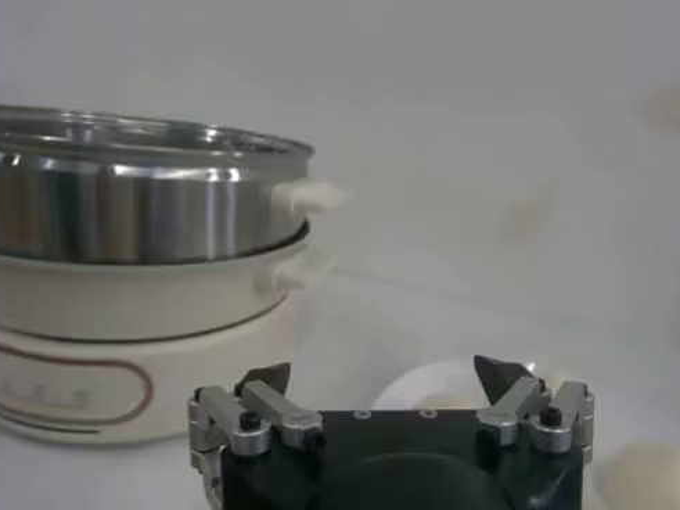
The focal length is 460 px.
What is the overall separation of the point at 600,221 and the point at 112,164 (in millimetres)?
612

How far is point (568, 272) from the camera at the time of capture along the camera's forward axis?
2.151 ft

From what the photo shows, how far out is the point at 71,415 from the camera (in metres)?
0.327

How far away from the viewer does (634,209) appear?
0.609 m

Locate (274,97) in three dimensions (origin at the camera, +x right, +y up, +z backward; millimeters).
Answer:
(-103, 251, -739)

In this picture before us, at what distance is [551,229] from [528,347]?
0.184m

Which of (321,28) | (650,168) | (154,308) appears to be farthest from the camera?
(321,28)

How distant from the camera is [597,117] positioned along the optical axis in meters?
0.595

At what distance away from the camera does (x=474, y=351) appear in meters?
0.550

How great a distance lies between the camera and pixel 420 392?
431 mm

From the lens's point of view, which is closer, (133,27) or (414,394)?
(414,394)

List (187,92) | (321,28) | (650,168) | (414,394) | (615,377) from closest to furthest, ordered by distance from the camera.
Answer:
(414,394), (615,377), (650,168), (321,28), (187,92)

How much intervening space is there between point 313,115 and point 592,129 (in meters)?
0.406

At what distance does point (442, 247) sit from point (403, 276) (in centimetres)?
7.8

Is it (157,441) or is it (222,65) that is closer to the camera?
(157,441)

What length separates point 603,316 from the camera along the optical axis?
0.658 m

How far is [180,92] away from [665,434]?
0.816 metres

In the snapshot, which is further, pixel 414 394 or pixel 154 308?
pixel 414 394

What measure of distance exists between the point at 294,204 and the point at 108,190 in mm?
120

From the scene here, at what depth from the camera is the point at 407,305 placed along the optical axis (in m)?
0.661

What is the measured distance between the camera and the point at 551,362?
54.2 centimetres

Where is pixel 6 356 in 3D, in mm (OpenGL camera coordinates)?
(-226, -69, -317)

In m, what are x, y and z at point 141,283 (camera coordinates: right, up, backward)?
(-0.128, -0.019, -0.302)
